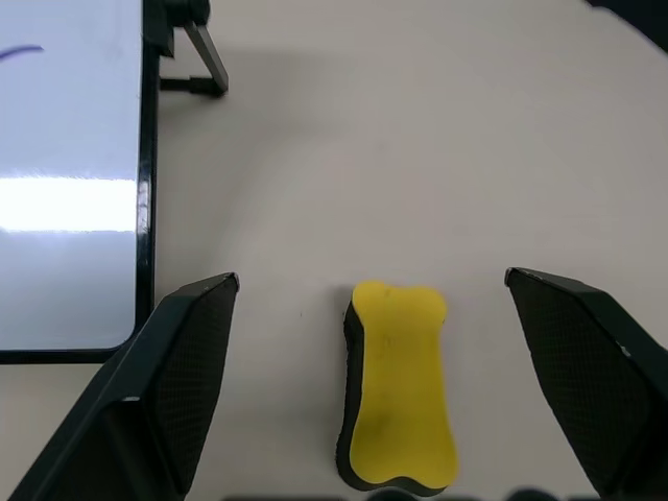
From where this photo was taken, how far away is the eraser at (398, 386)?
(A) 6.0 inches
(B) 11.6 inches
(A)
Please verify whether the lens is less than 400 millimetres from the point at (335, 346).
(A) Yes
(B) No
(A)
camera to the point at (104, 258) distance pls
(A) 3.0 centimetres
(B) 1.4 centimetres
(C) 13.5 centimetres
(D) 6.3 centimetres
(C)
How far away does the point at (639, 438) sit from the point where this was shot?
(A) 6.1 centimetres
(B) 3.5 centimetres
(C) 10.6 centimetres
(A)
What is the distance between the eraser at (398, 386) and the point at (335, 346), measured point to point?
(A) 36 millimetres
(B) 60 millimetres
(A)
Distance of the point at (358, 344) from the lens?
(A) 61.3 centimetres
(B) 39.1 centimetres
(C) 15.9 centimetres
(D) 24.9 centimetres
(C)
